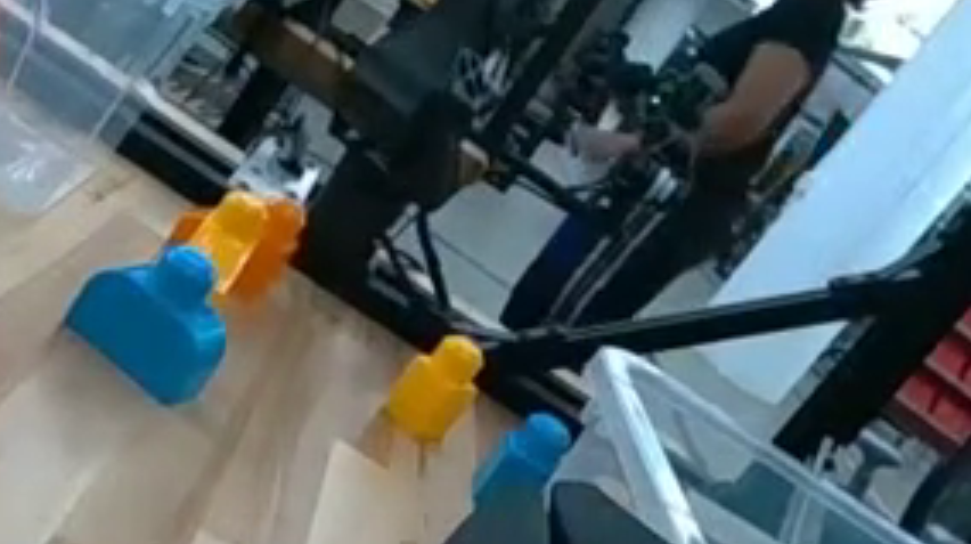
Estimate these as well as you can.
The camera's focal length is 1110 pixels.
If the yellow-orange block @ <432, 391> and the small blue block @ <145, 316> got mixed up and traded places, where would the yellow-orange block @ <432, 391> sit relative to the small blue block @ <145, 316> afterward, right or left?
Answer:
left
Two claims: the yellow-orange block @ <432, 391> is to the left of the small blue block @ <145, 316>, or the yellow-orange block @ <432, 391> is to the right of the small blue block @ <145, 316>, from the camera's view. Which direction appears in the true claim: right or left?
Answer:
right
